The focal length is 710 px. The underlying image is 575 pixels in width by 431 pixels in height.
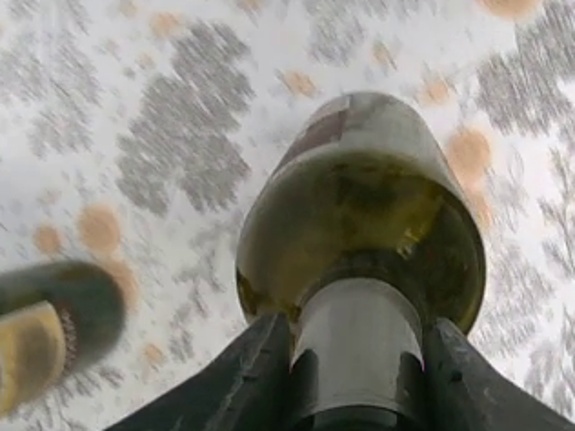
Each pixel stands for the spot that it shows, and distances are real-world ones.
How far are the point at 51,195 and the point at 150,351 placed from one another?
0.126 metres

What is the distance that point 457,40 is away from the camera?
17.01 inches

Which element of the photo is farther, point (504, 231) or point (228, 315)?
point (228, 315)

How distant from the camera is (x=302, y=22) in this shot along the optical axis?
1.488ft

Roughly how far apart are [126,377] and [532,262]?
284 millimetres

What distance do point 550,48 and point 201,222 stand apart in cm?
24.8

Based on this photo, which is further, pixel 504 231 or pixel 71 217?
pixel 71 217

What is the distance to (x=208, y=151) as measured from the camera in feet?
1.554

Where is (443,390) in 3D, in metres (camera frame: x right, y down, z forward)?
(0.024, 0.026, 0.105)

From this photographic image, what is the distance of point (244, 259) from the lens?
206 millimetres

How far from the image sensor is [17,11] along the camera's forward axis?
1.631ft

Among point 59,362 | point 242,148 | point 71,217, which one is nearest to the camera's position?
point 59,362

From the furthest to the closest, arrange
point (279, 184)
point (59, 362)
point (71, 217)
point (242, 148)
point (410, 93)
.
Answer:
point (71, 217) → point (242, 148) → point (410, 93) → point (59, 362) → point (279, 184)

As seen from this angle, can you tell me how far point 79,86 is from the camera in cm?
49.1

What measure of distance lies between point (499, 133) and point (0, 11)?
1.115 ft

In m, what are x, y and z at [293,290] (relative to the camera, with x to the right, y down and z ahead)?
(0.002, 0.020, 0.192)

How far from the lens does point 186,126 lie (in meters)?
0.476

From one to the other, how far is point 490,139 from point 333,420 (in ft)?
1.166

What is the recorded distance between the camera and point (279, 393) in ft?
0.383

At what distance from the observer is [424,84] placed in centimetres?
43.8

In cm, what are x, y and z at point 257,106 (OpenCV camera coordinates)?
(-1.8, -7.0, 46.4)

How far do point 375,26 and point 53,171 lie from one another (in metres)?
0.237
